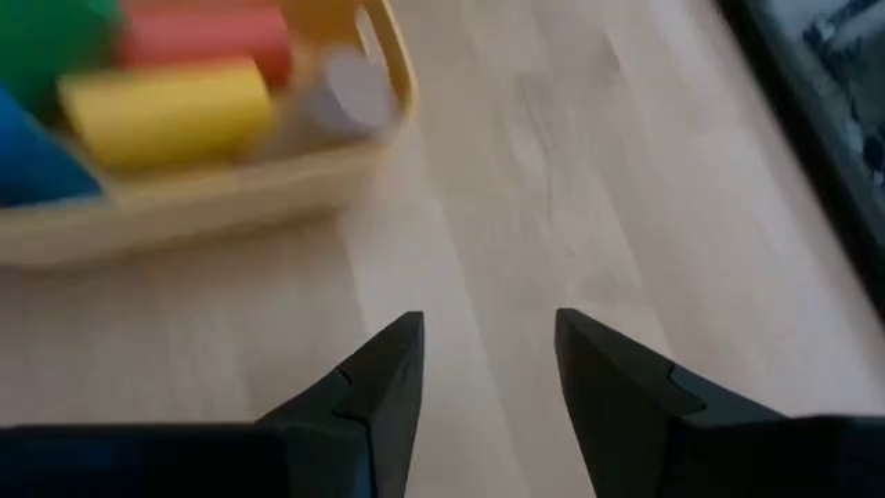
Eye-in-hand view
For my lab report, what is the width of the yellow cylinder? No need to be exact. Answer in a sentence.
The width across the yellow cylinder works out to 33 millimetres.
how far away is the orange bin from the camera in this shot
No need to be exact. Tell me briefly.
The camera depth at the orange bin is 126 millimetres.
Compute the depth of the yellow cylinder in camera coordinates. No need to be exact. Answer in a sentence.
Along the camera's viewing axis, the yellow cylinder is 152 millimetres out.
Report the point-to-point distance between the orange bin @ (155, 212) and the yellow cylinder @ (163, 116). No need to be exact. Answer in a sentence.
The real-world distance between the orange bin @ (155, 212) and the yellow cylinder @ (163, 116) is approximately 46 millimetres.
